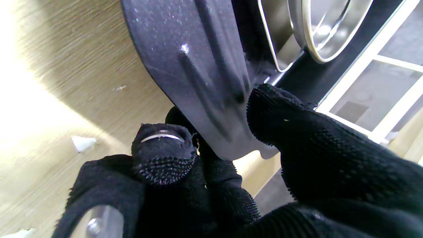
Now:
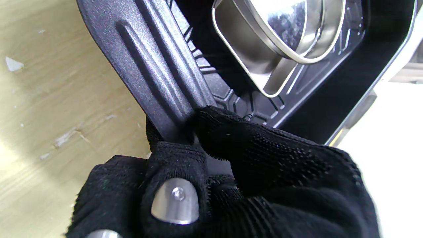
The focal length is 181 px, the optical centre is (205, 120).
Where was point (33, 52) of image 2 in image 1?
[109, 119]
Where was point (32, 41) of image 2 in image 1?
[108, 105]
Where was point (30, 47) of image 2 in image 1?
[105, 114]
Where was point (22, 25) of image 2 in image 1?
[94, 86]
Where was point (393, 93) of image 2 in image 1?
out of view
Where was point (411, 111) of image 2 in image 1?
out of view
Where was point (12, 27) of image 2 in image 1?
[80, 92]
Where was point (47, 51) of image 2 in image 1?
[126, 112]
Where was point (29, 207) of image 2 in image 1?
out of view
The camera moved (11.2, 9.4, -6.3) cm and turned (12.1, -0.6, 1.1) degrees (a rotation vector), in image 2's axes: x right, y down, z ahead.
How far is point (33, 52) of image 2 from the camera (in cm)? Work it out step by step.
Match in image 1: (109, 119)
Lens distortion: small
With the camera's turn undone = (109, 119) rotated by (-12.1, 0.6, -1.1) degrees = (110, 160)
Disparity in y = 160 - 52 = 108 px
Pixels from centre = 160 - 120 = 40 px
Depth = (focal length * move down - pixels from centre * move ahead) / disparity = (181 * 9.4 - 40 * (-6.3)) / 108 = (1701.4 - (-252)) / 108 = 1953.4 / 108 = 18.1 cm
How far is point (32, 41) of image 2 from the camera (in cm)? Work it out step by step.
Match in image 1: (108, 105)
Lens distortion: small
With the camera's turn undone = (108, 105) rotated by (-12.1, 0.6, -1.1) degrees = (110, 145)
Disparity in y = 145 - 41 = 104 px
Pixels from centre = 145 - 120 = 25 px
Depth = (focal length * move down - pixels from centre * move ahead) / disparity = (181 * 9.4 - 25 * (-6.3)) / 104 = (1701.4 - (-157.5)) / 104 = 1858.9 / 104 = 17.9 cm
